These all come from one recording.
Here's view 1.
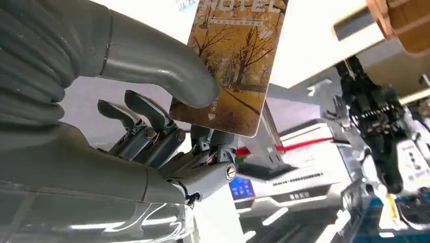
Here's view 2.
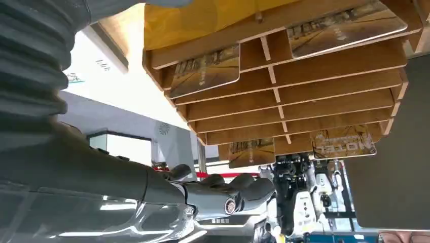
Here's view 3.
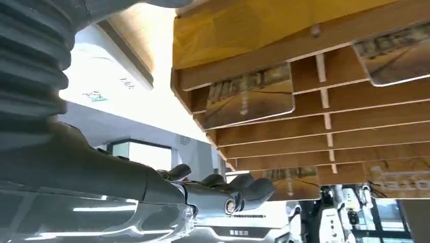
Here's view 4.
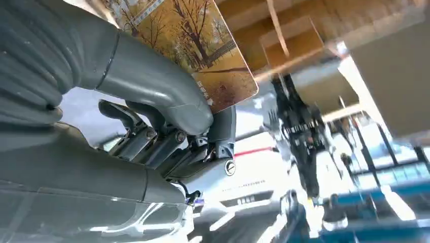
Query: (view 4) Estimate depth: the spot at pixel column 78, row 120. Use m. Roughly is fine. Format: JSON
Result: {"value_m": 2.8}
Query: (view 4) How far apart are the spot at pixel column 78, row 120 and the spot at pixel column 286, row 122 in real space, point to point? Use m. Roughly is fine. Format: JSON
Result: {"value_m": 2.6}
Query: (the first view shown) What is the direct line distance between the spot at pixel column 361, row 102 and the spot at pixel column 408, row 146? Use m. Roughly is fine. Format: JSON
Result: {"value_m": 0.5}
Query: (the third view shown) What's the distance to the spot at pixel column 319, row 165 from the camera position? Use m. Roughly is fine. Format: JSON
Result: {"value_m": 0.2}
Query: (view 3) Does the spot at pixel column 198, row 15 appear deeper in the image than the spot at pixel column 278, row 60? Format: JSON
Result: {"value": true}
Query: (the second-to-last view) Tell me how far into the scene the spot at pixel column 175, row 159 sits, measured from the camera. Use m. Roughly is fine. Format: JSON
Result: {"value_m": 4.2}
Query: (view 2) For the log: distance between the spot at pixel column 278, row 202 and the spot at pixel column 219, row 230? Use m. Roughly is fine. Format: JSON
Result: {"value_m": 5.9}
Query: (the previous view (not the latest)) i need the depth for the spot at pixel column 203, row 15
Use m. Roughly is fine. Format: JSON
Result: {"value_m": 0.2}
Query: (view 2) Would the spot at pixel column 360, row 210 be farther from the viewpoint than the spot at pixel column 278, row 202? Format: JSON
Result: {"value": false}
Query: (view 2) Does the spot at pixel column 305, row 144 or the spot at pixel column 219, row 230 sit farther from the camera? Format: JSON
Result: {"value": "spot at pixel column 219, row 230"}
